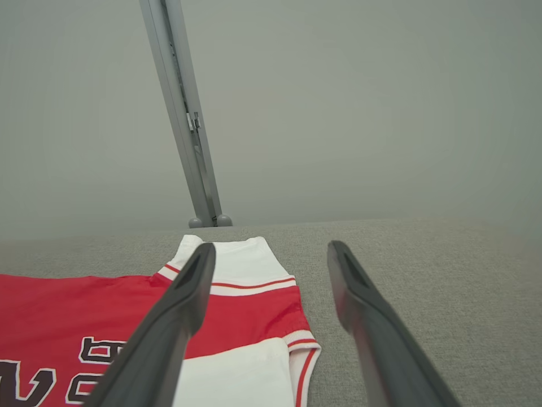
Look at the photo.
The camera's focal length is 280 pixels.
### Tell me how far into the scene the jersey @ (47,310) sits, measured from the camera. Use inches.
11.1

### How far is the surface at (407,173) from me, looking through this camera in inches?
26.1

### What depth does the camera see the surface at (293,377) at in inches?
7.8

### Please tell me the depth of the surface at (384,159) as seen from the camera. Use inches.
25.8

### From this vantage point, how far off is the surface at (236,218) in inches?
30.1

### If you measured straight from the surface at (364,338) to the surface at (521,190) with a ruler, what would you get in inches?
32.2

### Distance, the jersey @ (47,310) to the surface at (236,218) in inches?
20.0

